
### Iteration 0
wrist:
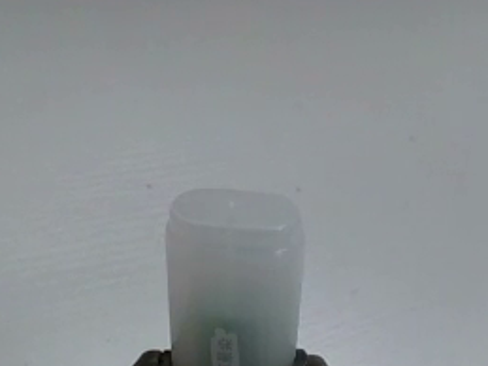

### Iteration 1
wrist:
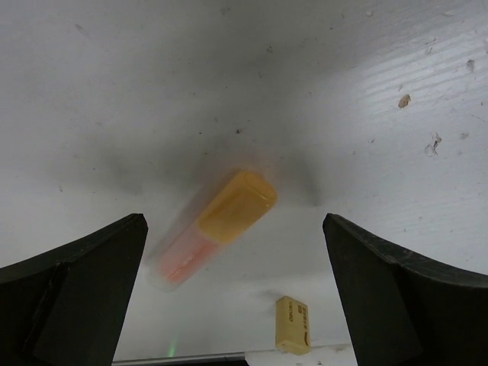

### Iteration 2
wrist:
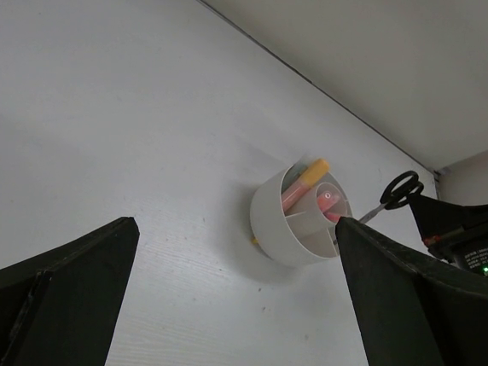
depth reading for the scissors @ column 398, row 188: 47 centimeters
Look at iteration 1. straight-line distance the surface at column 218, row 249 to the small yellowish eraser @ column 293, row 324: 8 centimeters
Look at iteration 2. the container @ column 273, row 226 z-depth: 45 centimeters
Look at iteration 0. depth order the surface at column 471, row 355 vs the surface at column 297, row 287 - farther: The surface at column 471, row 355
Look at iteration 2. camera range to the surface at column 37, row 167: 38 centimeters
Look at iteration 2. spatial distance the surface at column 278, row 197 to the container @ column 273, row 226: 4 centimeters
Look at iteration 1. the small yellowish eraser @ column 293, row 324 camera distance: 20 centimeters
